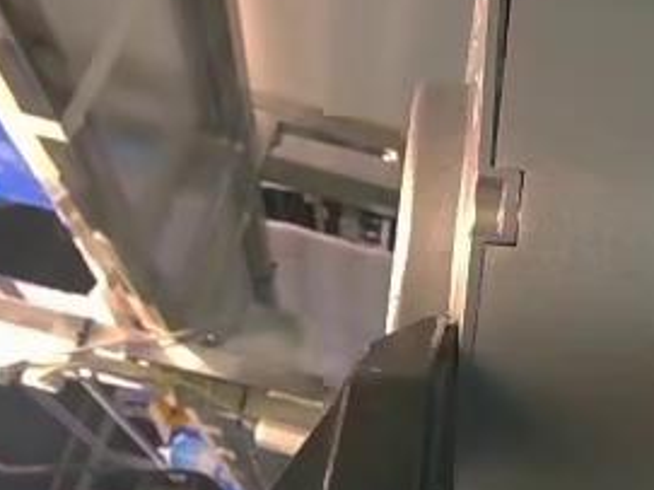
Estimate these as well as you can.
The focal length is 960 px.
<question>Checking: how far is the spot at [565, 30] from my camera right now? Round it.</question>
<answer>About 4 inches.</answer>
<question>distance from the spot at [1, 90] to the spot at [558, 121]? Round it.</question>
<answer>About 20 inches.</answer>
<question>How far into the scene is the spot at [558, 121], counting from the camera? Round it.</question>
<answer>About 4 inches.</answer>
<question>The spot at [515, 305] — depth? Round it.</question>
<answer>About 4 inches.</answer>
